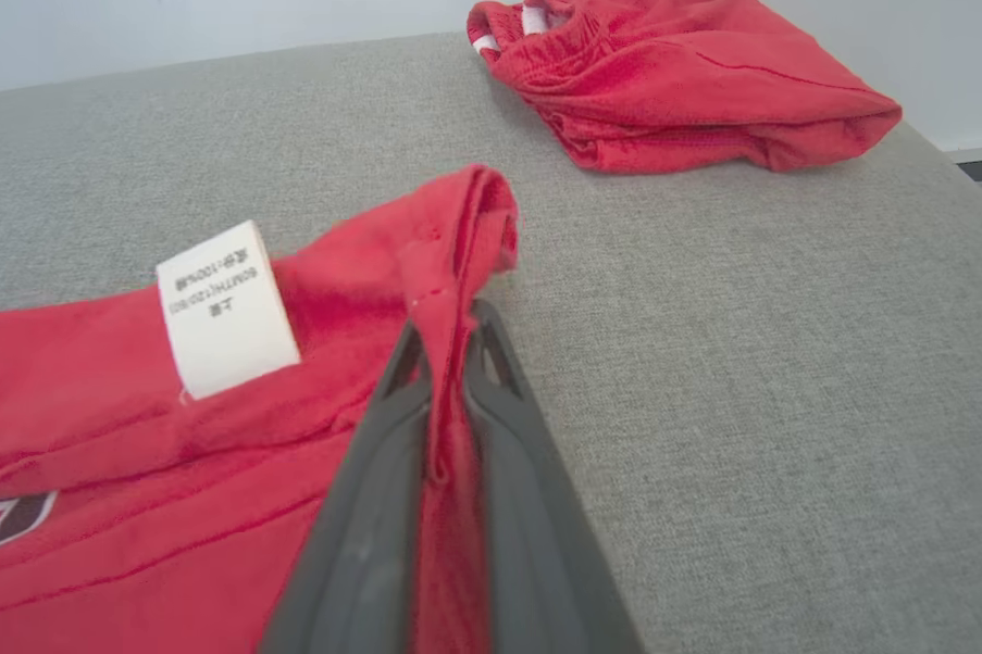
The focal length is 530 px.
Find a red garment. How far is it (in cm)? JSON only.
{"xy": [675, 82], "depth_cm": 21.7}
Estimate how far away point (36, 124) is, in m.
0.30
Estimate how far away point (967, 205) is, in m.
0.22
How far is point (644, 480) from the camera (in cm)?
15.2
